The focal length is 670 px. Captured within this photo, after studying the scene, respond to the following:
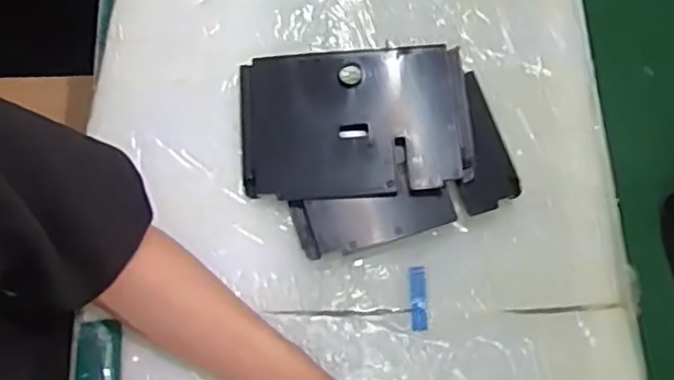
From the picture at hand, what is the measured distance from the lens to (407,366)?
504 mm

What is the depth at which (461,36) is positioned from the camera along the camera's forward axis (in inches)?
23.35

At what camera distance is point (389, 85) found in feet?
1.80

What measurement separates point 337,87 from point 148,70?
0.16 meters

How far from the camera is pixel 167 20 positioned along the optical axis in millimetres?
589

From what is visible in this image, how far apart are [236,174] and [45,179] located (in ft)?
0.60

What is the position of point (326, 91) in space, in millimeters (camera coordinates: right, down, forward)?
(-9, -81, 551)

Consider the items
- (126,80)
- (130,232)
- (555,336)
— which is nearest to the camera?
(130,232)

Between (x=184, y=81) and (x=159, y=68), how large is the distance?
0.03 m

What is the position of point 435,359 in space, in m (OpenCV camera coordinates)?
(0.075, 0.129, 0.508)

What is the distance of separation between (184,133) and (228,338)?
18.8 centimetres

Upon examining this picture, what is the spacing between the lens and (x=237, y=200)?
0.54m

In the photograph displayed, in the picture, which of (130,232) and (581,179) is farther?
(581,179)

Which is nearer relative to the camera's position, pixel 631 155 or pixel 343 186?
pixel 343 186

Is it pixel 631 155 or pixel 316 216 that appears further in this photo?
pixel 631 155

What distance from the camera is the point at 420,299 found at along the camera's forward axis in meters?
0.52

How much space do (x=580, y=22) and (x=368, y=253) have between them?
299 mm

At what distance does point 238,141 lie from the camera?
0.56 m

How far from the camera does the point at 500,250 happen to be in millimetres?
531

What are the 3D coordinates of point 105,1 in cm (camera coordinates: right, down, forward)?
(-20.5, -16.7, 59.6)

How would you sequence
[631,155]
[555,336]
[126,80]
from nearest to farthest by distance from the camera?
[555,336]
[126,80]
[631,155]

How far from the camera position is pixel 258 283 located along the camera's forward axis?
52.1cm

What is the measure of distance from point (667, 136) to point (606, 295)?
24.5 centimetres
